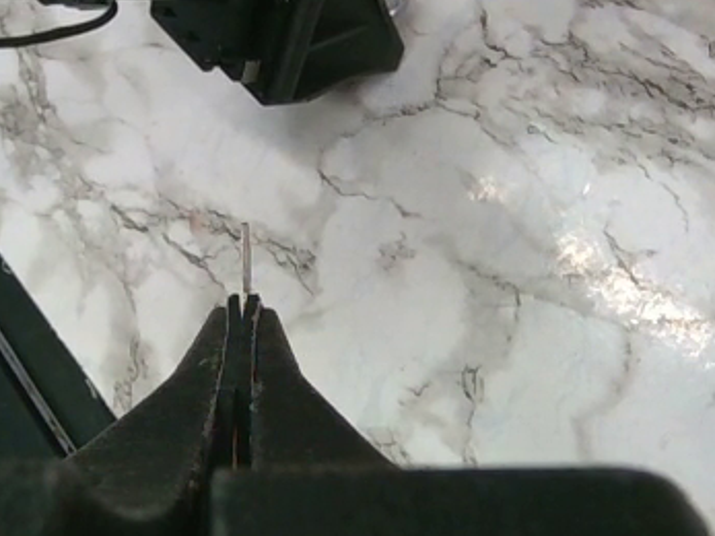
**Question:** 0.2 m: is pixel (242, 122) farther than that from the camera? True or false?
**Answer:** true

**Question:** How far back from the lens is pixel (557, 25)? Answer in a sentence.
**Answer:** The range from the camera to pixel (557, 25) is 0.332 m.

**Question:** How much distance separates the camera from pixel (79, 244)? Answer in a sentence.
**Answer:** The depth at pixel (79, 244) is 0.411 m.

**Question:** How far does the camera sit from pixel (559, 262)? Answer in a sentence.
**Answer:** Looking through the camera, pixel (559, 262) is about 0.307 m away.

**Question:** Checking: how far is pixel (557, 25) from pixel (79, 38)? Answer in a sentence.
**Answer:** Measured in 3D, the distance from pixel (557, 25) to pixel (79, 38) is 0.276 m.

**Question:** depth of pixel (406, 77)
Answer in a sentence.
**Answer:** From the lens, pixel (406, 77) is about 0.355 m away.

